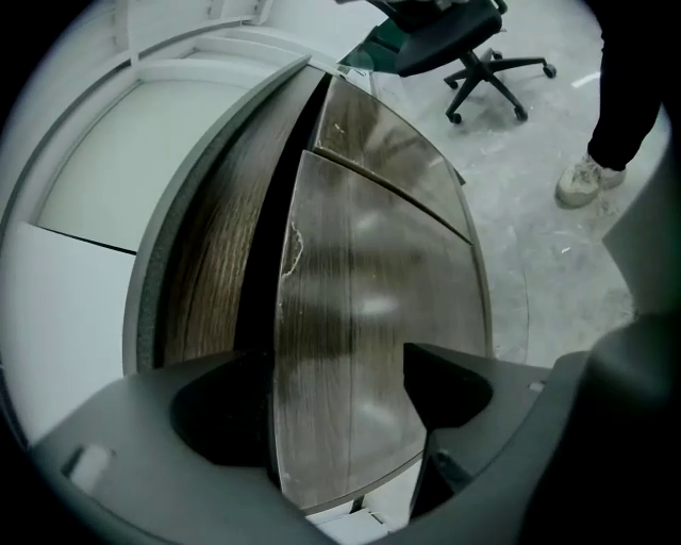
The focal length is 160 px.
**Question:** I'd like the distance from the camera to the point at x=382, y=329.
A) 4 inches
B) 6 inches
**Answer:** B

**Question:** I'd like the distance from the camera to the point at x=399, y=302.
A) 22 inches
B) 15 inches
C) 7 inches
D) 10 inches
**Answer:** C

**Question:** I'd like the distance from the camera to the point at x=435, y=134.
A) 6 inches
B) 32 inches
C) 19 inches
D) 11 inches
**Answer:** B

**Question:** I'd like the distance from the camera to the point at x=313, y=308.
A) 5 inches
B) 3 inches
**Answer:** A

